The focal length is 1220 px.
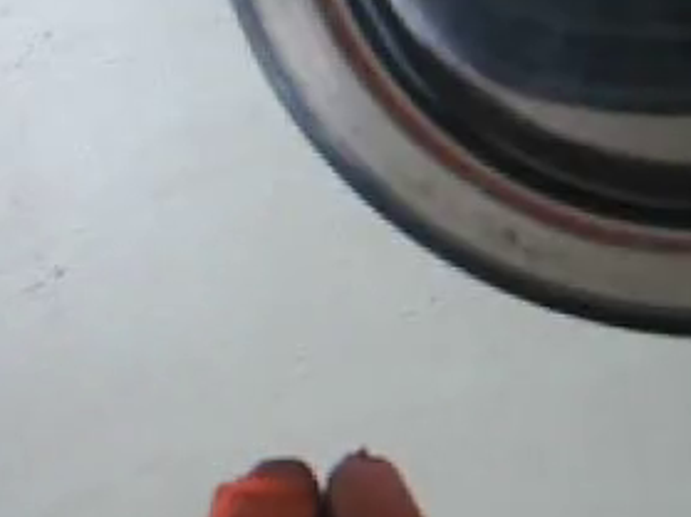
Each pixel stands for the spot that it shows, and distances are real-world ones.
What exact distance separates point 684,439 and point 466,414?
3.4 centimetres

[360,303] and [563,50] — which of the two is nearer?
[563,50]

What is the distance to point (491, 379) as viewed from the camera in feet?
0.651

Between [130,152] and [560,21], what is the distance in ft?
0.235

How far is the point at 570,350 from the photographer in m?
0.193

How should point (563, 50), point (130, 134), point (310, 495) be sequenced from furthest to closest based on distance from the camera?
point (130, 134) > point (563, 50) > point (310, 495)

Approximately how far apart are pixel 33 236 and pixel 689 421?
0.112 m

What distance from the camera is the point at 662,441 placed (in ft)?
0.642

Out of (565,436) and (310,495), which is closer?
(310,495)

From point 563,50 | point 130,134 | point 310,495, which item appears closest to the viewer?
point 310,495

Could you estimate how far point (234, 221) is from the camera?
7.80 inches

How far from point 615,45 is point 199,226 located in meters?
0.072

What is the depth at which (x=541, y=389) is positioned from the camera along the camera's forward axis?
0.197 metres

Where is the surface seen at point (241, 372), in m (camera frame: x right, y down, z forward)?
(-0.018, 0.019, 0.208)

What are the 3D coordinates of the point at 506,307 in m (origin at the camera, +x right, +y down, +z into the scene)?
(0.025, 0.008, 0.194)

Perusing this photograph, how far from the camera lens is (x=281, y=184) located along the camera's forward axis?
194 mm

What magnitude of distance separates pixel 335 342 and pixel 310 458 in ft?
0.075

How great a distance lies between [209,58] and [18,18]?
0.032m

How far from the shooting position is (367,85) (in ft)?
0.568

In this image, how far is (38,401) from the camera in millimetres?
220

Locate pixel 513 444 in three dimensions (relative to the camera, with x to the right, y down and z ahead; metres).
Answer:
(0.028, 0.030, 0.202)

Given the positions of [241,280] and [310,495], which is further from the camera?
[241,280]

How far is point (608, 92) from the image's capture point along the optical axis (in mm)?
174
